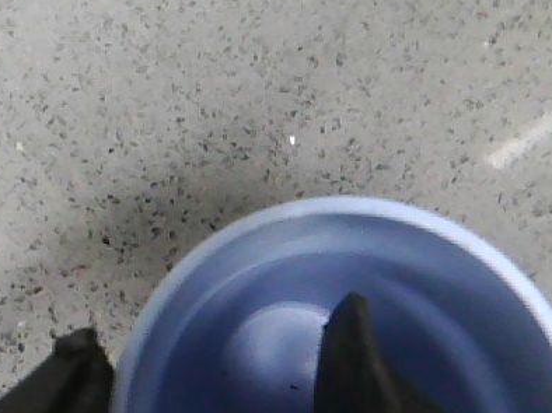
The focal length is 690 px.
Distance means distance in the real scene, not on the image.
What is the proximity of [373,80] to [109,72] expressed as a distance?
0.088 metres

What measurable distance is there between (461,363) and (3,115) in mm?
163

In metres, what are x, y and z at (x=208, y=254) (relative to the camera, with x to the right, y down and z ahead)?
(-0.011, 0.008, 0.115)

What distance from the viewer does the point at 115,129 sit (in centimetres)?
22.4

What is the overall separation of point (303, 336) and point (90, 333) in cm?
11.0

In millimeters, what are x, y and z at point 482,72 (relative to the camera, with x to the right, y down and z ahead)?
(68, -44, 235)

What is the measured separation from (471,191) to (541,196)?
0.87 inches

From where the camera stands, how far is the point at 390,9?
237 mm

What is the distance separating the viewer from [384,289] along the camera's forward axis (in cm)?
15.1

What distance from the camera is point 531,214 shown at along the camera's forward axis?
8.96 inches

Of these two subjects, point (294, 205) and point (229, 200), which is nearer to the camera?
point (294, 205)

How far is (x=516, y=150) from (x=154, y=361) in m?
0.155

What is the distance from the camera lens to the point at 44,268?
215 mm

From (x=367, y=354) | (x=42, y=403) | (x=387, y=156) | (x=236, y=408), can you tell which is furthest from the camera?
(x=387, y=156)

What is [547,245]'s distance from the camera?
0.742 ft

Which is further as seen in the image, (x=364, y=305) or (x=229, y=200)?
(x=229, y=200)

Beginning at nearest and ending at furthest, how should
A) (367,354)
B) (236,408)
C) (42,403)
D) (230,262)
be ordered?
(42,403) → (367,354) → (230,262) → (236,408)

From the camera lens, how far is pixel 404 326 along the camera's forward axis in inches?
6.11

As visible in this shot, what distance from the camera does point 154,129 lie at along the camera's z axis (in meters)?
0.225

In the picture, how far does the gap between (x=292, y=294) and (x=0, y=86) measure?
11.9cm

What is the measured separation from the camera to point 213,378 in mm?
202

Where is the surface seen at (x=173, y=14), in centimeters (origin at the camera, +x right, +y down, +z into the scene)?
(-3.5, -6.5, 23.3)

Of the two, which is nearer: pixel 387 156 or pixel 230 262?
pixel 230 262
